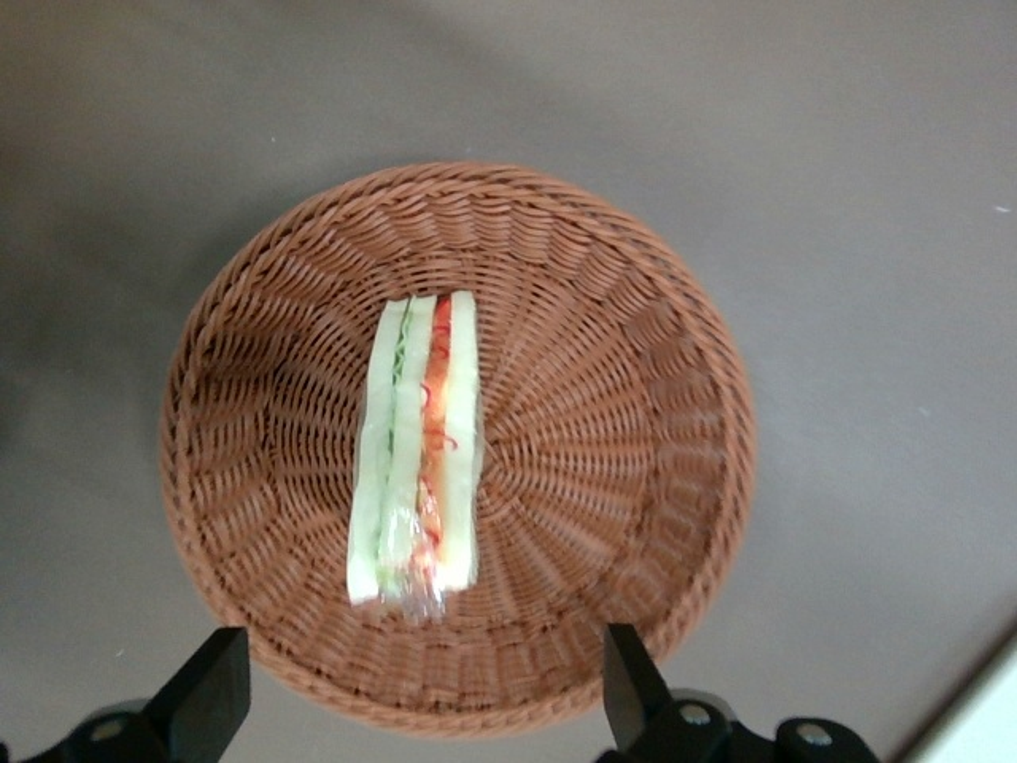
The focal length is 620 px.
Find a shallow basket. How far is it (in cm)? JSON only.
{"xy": [636, 399], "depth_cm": 34.1}
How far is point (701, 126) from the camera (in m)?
0.331
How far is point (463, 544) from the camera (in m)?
0.242
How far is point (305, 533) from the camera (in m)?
0.350
